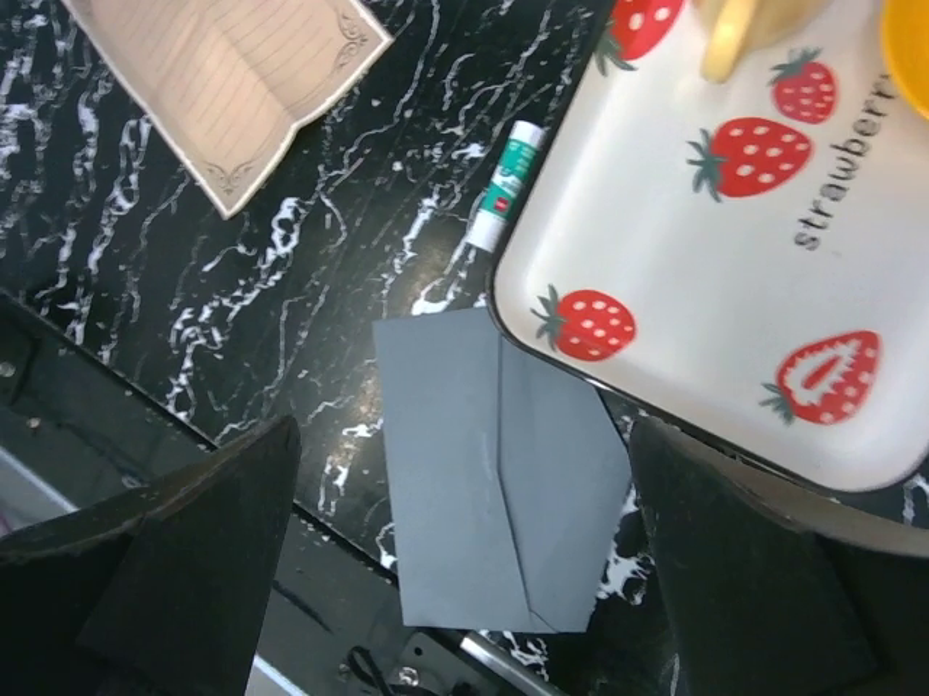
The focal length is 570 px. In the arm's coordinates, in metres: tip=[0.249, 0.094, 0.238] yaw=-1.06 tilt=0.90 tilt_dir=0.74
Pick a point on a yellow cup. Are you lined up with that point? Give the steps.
Yellow cup: pixel (741, 25)
Where the gripper would land if it went straight down: (567, 382)
Error right in the picture ≈ 0.088 m
Error up in the picture ≈ 0.161 m
Picture right, in the arm's axes = (cos(yaw), sin(yaw)) = (cos(-1.06), sin(-1.06)) = (0.489, -0.872)
Picture up, in the arm's axes = (-sin(yaw), cos(yaw)) = (0.872, 0.489)
Move = error right × picture right + error up × picture up = 0.088 × (0.489, -0.872) + 0.161 × (0.872, 0.489) = (0.183, 0.002) m
Target = tip + move = (0.249, 0.094) + (0.183, 0.002) = (0.432, 0.096) m
Length of the move = √(0.183² + 0.002²) = 0.183 m
Lined up (within 0.02 m)? 0.183 ≥ 0.02, so no
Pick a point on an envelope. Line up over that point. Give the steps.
Envelope: pixel (508, 463)
Where the gripper would land if it went straight down: (567, 382)
Error right in the picture ≈ -0.040 m
Error up in the picture ≈ -0.055 m
Picture right, in the arm's axes = (cos(yaw), sin(yaw)) = (cos(-1.06), sin(-1.06)) = (0.489, -0.872)
Picture up, in the arm's axes = (-sin(yaw), cos(yaw)) = (0.872, 0.489)
Move = error right × picture right + error up × picture up = -0.040 × (0.489, -0.872) + (-0.055) × (0.872, 0.489) = (-0.068, 0.008) m
Target = tip + move = (0.249, 0.094) + (-0.068, 0.008) = (0.181, 0.102) m
Length of the move = √((-0.068)² + 0.008²) = 0.068 m
Already lined up (within 0.02 m)? 0.068 ≥ 0.02, so no
